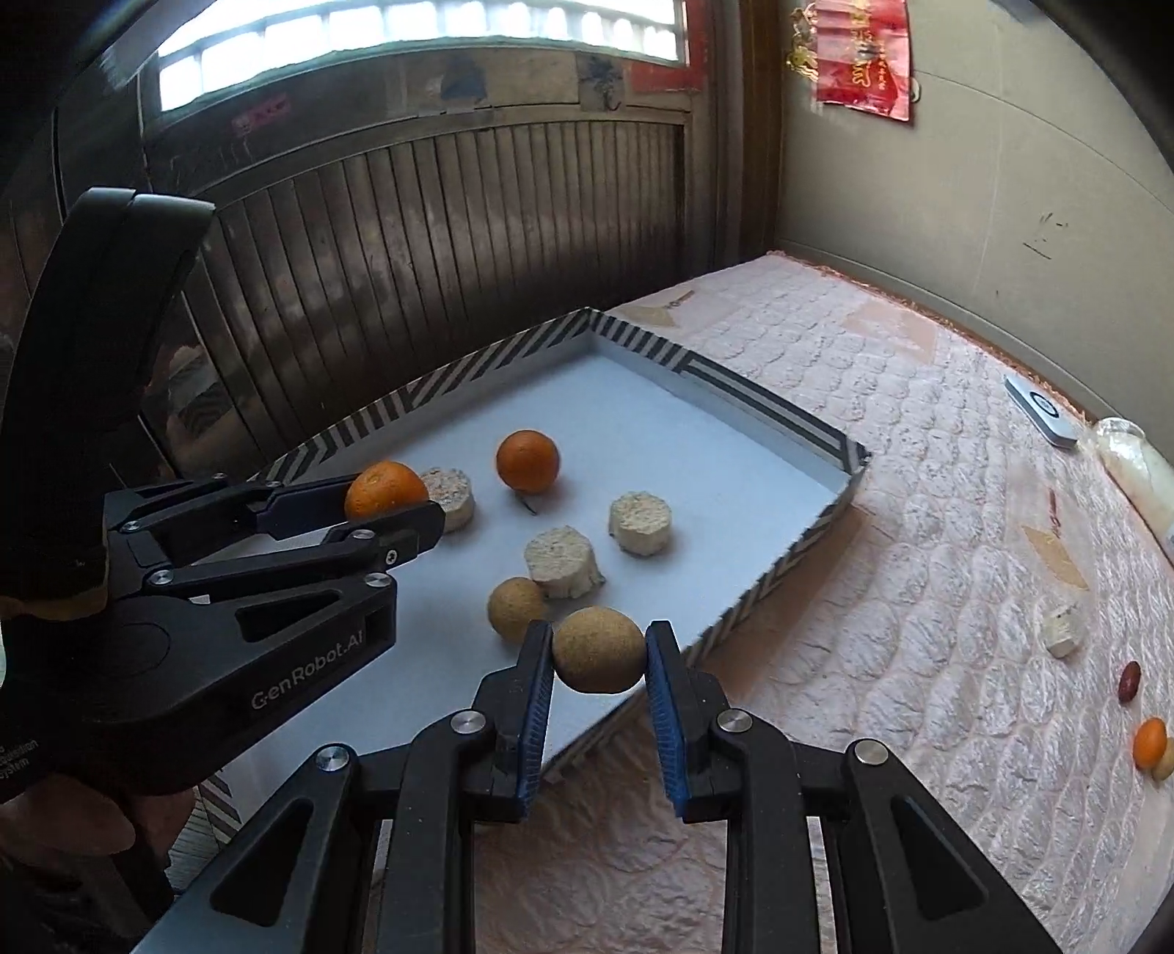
Input: Cutting away the image from the bottom up, is the small round tan fruit near 601,654 gone before the brown round fruit near 527,455?
Output: Yes
Input: Leaving out the nearer of the small round tan fruit near 601,654 and the brown round fruit near 527,455 to the camera, is the small round tan fruit near 601,654 the one left?
Output: No
Input: If the two objects were actually the same size, which would look bigger in the image, the small round tan fruit near 601,654 or the brown round fruit near 527,455?
Output: The small round tan fruit
